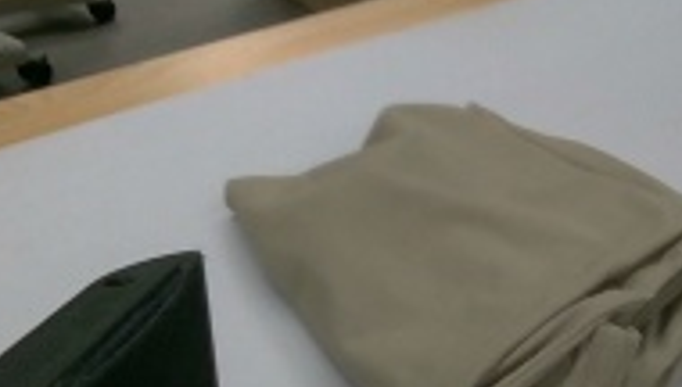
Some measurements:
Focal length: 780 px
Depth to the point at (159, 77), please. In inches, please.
20.6 inches
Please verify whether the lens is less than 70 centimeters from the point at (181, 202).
Yes
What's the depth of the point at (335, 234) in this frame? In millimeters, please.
296 millimeters
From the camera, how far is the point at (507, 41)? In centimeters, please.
49.8 centimeters
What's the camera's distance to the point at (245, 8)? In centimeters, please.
213.8 centimeters
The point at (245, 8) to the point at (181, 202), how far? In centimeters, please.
183.8 centimeters
